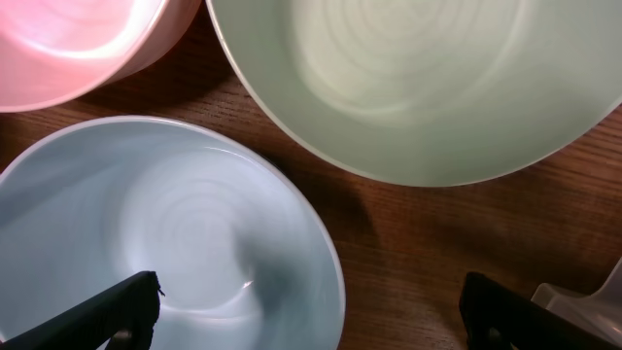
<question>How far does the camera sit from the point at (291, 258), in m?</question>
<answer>about 0.146 meters</answer>
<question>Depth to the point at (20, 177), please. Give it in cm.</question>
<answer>about 9.5 centimeters</answer>
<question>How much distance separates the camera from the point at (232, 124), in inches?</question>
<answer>about 5.2 inches</answer>
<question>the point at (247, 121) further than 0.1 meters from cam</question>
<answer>yes</answer>
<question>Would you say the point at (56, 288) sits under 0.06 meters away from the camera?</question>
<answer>no</answer>
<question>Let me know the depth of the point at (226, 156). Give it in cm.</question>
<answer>about 13.5 centimeters</answer>
